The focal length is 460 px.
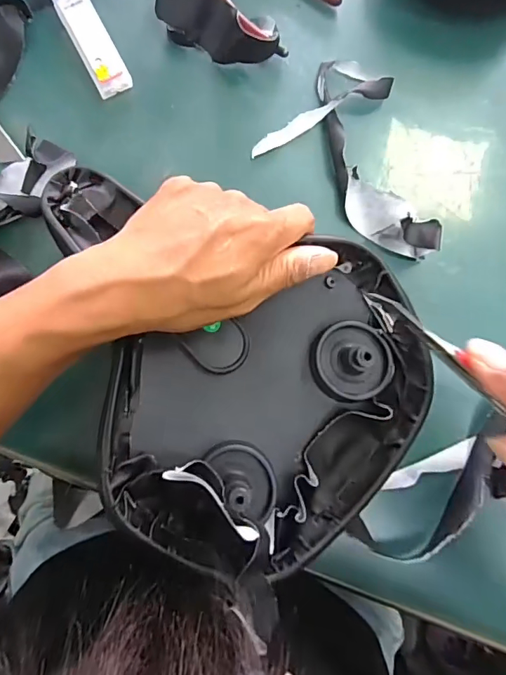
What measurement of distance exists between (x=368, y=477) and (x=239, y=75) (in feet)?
0.90

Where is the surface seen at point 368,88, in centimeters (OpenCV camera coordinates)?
(8.1, -17.5, 30.3)

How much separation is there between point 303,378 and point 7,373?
0.504 ft

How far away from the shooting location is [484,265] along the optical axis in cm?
32.1

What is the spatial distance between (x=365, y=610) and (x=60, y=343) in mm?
346

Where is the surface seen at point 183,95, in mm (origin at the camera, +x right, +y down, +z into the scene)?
(-50, -177, 305)

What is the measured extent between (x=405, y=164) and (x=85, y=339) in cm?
25.5

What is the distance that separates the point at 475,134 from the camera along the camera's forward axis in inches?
12.83

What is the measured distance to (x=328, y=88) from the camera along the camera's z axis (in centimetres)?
31.2

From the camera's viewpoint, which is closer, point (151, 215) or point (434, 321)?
point (151, 215)

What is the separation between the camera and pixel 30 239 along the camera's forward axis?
29.7 cm

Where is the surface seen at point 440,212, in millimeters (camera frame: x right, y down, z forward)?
(127, -89, 320)

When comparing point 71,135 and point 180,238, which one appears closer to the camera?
point 180,238

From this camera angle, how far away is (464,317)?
12.58 inches

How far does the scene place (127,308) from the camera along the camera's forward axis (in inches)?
8.02

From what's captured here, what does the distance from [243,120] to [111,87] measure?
99mm

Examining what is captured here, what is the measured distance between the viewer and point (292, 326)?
0.27m

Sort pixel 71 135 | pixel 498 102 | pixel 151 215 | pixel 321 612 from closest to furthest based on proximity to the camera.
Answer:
pixel 151 215 → pixel 71 135 → pixel 498 102 → pixel 321 612

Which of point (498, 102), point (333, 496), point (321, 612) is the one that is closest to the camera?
point (333, 496)

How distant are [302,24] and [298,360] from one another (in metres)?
0.25

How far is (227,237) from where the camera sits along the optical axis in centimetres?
21.3

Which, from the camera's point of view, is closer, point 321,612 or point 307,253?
point 307,253

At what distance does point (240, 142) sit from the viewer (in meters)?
0.31
